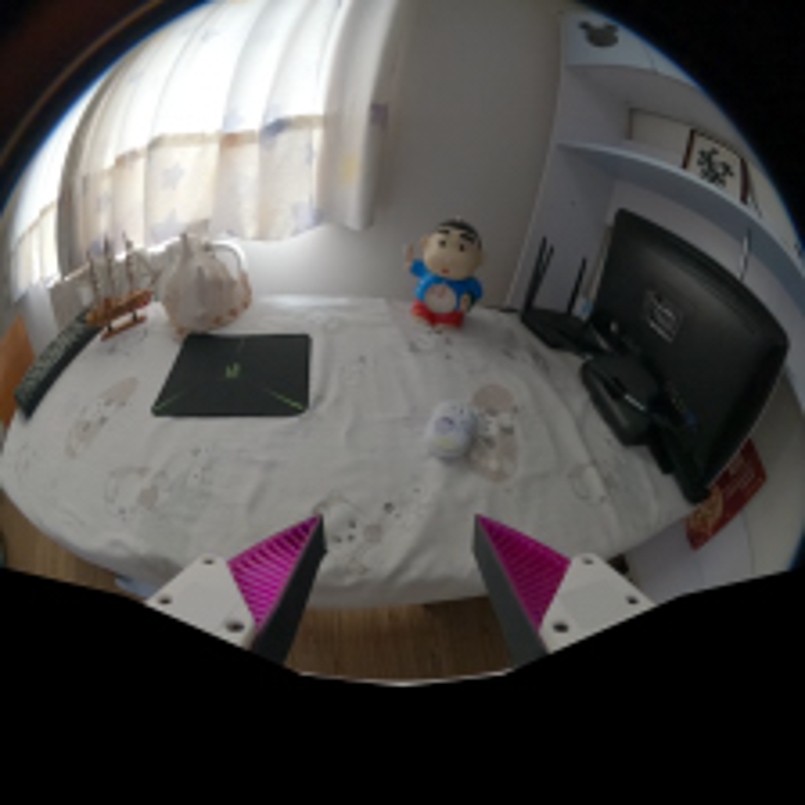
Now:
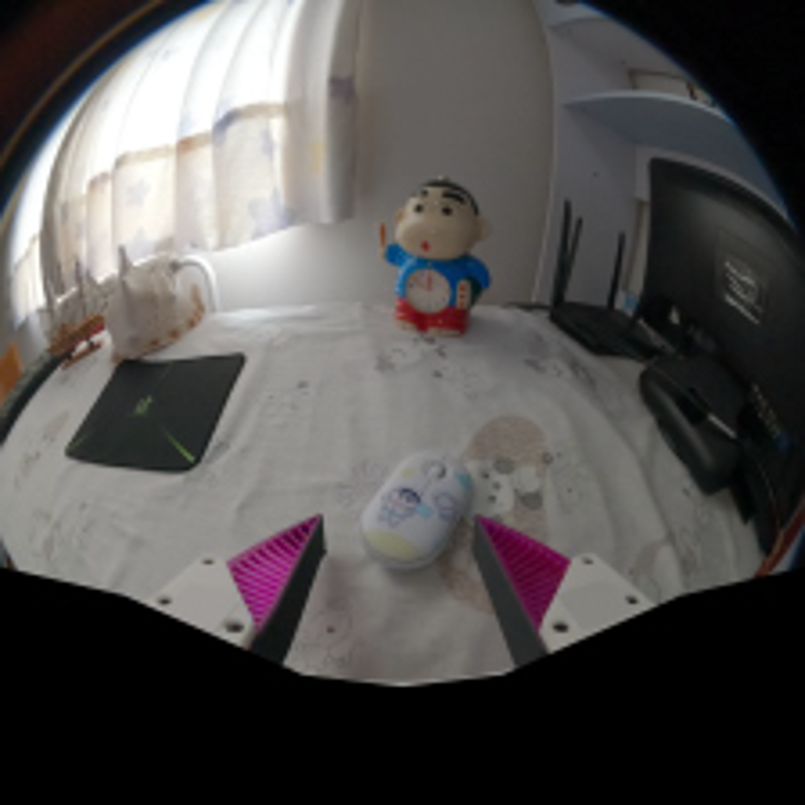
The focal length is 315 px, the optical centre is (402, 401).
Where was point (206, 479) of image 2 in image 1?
[315, 419]
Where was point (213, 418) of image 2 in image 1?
[305, 379]
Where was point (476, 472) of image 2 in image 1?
[477, 413]
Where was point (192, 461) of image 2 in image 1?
[300, 408]
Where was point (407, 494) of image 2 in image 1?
[447, 420]
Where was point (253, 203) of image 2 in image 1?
[296, 205]
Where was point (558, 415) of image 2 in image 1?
[523, 386]
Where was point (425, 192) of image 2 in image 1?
[447, 231]
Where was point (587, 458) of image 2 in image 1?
[540, 412]
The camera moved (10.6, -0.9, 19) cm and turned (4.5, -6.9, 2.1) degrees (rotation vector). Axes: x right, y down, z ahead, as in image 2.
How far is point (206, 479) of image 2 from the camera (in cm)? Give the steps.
In image 1: (315, 419)
Lens distortion: too large to triangulate
Depth by eye ≈ 22.6 cm
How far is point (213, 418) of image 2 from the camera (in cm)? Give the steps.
In image 1: (305, 379)
Lens distortion: too large to triangulate
Depth by eye ≈ 28.6 cm
